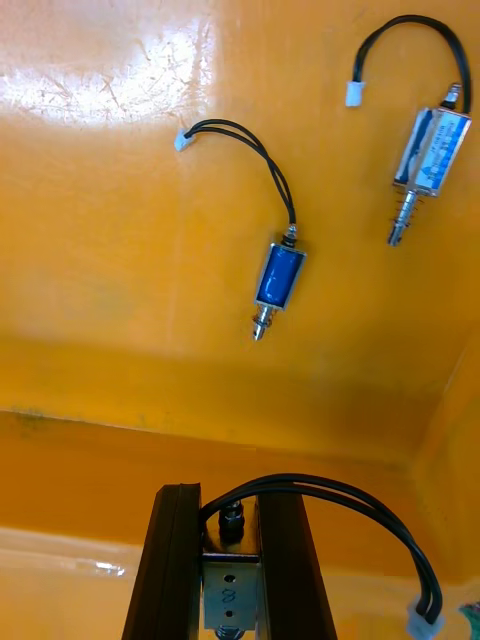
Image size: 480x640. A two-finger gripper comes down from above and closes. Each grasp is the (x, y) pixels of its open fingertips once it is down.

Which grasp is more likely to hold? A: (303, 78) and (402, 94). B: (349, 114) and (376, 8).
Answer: A

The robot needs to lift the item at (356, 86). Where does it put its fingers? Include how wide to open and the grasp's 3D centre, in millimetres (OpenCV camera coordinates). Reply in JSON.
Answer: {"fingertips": [[318, 51], [405, 77]], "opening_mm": 35, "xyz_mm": [50, -93, 146]}

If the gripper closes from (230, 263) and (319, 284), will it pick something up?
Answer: Yes

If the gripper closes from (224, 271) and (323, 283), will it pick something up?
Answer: Yes

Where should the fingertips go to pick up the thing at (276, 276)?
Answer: [[235, 263], [314, 283]]

